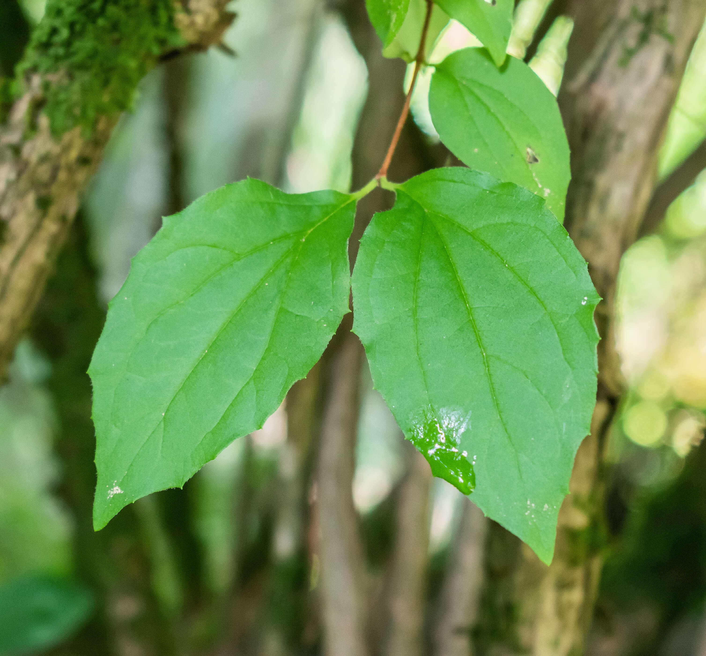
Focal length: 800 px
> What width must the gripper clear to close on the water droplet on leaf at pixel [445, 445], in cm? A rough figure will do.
1 cm
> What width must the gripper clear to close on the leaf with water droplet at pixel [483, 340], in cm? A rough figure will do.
5 cm
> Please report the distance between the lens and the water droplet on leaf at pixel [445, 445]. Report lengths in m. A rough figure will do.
0.16 m
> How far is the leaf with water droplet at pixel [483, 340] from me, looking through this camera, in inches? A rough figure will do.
6 in
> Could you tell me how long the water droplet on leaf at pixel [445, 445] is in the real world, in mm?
19 mm
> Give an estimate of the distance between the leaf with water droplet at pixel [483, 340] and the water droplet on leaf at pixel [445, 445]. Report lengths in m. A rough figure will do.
0.02 m
